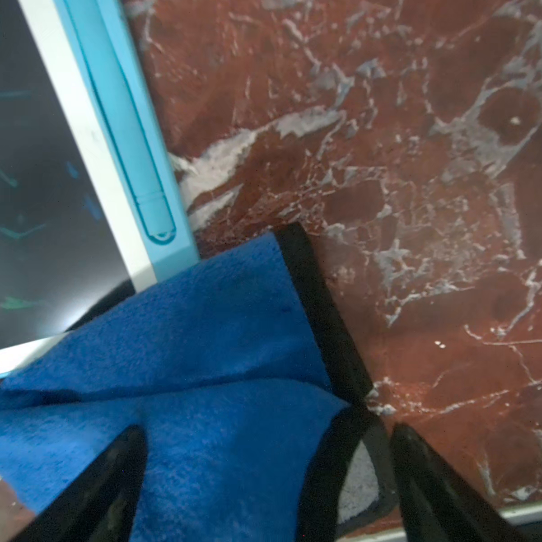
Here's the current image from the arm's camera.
* **axial distance tip to the blue cloth located at (x=199, y=364):** 1.6 cm.
* **axial distance tip to the tablet located at (x=13, y=215):** 3.3 cm.
* **gripper-frame vertical shift to the blue cloth located at (x=199, y=364):** Up: 1.4 cm.
* **lateral and vertical TCP move to the tablet located at (x=13, y=215):** Left: 8.4 cm, up: 5.7 cm.
* **the blue cloth located at (x=199, y=364) left-right relation to gripper:** Left.
